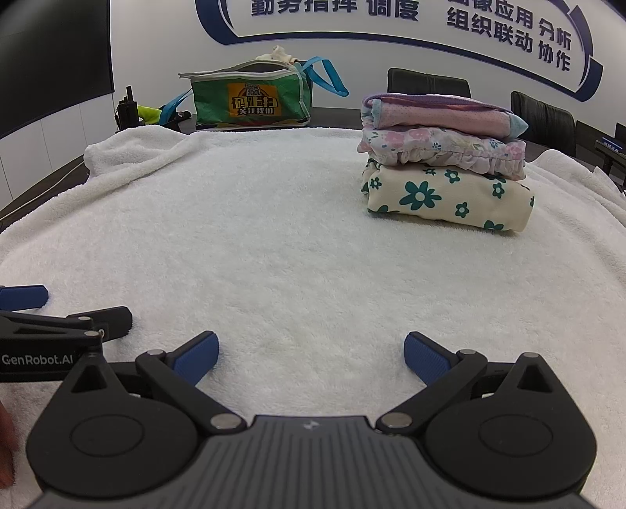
The surface at x=505, y=52 lies at a distance from the surface at x=466, y=107 of about 275.5 centimeters.
Straight-line distance, the surface at x=419, y=273 to the surface at x=257, y=290: 11.4 centimeters.
The surface at x=466, y=107 is at a depth of 20.7 centimeters.
The camera sees the surface at x=422, y=173 at a depth of 23.7 centimeters.
Measured in 3D, the distance from the surface at x=422, y=173 to the surface at x=557, y=269 is 16.1 centimeters.
